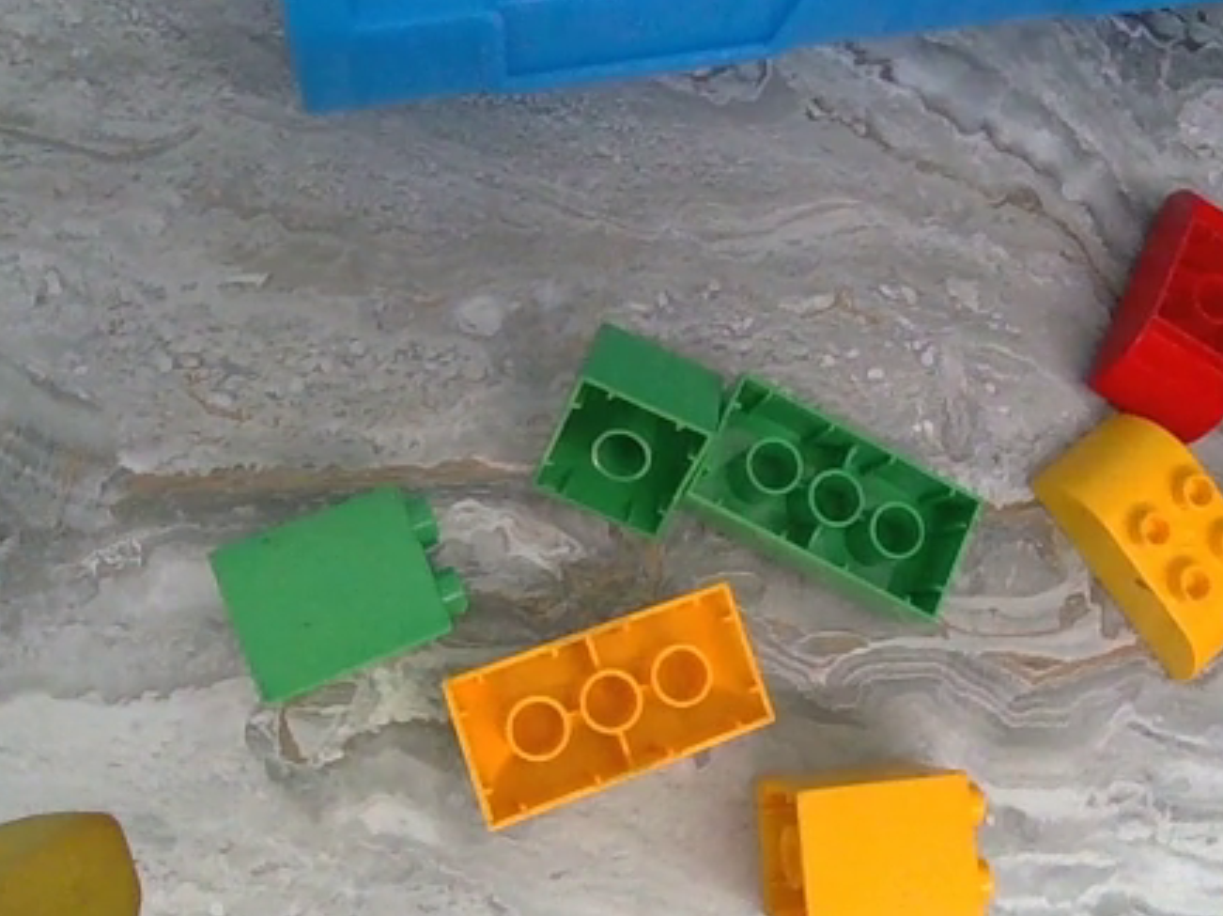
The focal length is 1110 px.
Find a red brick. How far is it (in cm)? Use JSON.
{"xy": [1193, 314], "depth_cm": 28.1}
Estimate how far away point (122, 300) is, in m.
0.248
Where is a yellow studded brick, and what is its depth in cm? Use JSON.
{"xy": [1159, 536], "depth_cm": 26.6}
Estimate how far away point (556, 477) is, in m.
0.250
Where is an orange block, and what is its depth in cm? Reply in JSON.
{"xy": [877, 858], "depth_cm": 22.7}
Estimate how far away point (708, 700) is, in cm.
23.9
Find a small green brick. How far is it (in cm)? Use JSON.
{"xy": [632, 429], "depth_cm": 24.1}
